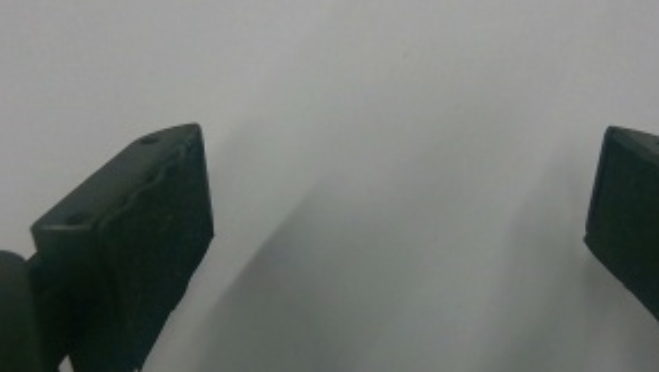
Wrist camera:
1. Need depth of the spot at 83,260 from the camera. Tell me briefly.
Estimated at 2.7 inches.
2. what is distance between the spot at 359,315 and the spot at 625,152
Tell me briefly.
2.4 inches or so.
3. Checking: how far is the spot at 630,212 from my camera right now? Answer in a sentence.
Its depth is about 3.2 inches.
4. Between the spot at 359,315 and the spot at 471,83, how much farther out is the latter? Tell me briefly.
Looks like 0.9 inches.
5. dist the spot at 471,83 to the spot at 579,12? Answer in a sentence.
My estimate is 1.6 inches.
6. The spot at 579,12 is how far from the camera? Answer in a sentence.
The camera is 5.3 inches from the spot at 579,12.
